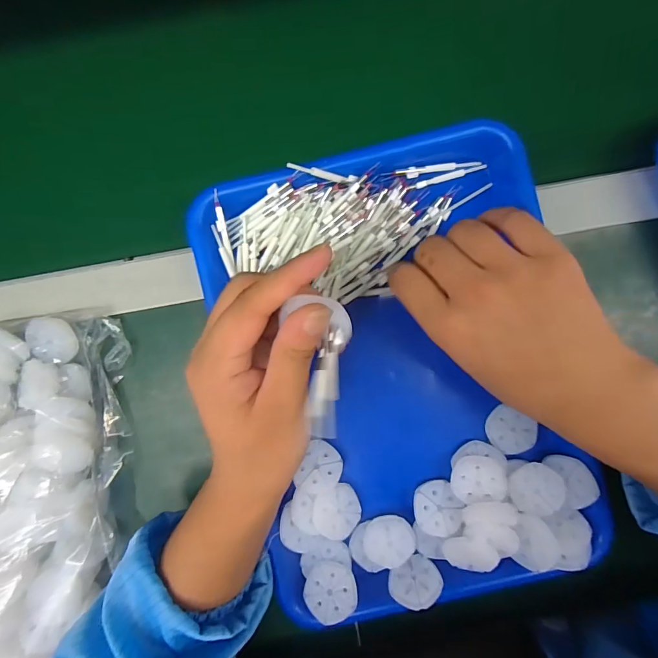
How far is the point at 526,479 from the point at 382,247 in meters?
0.201

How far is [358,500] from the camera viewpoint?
0.994 ft

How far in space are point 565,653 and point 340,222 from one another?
333mm

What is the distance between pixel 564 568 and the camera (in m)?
0.277

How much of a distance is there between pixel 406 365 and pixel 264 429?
153 millimetres

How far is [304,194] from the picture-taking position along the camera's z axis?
292mm

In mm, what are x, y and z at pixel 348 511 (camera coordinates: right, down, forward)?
(15, 137, 298)

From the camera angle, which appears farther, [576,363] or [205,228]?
[205,228]

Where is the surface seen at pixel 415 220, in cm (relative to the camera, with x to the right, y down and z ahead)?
(6.6, -8.3, 30.3)

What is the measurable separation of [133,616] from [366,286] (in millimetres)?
259

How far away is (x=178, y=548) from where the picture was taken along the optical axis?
9.61 inches

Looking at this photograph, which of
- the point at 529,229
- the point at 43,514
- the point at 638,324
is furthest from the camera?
the point at 638,324

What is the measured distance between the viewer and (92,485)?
0.294m

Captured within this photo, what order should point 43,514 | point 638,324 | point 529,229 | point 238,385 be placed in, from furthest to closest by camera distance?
point 638,324
point 43,514
point 529,229
point 238,385

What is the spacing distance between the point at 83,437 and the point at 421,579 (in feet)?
0.883

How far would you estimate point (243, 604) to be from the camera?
0.853ft

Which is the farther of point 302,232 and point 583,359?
point 302,232

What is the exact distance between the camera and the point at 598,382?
0.695 feet

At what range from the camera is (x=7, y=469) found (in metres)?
0.256

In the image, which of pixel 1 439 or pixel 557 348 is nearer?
pixel 557 348

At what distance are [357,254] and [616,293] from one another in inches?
8.12

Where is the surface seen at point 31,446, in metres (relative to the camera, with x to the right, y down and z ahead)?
(-0.211, 0.083, 0.281)

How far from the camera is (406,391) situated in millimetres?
322
